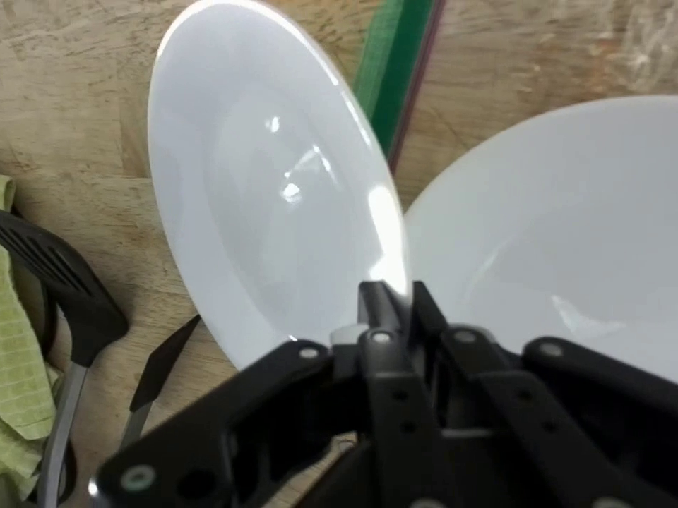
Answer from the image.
Please compute the straight-line distance between the black spatula at column 70, row 282 and pixel column 672, row 335.
Answer: around 28.1 cm
Is the black spatula at column 70, row 282 more in the foreground than the green strip at column 400, row 77?
Answer: no
Which one is closer to the lens, pixel column 672, row 335 or pixel column 145, row 99, in this image?
Answer: pixel column 672, row 335
Can you tell me which is farther away, pixel column 39, row 285 or pixel column 203, row 192?
Answer: pixel column 39, row 285
What's the z-distance of pixel column 11, row 32 from the camera?
Answer: around 29.2 cm
Looking at this photo, what's the depth of pixel column 640, row 278?
Answer: around 17.7 cm
Tell me the distance from the camera to pixel column 675, row 279.
Answer: around 17.3 cm
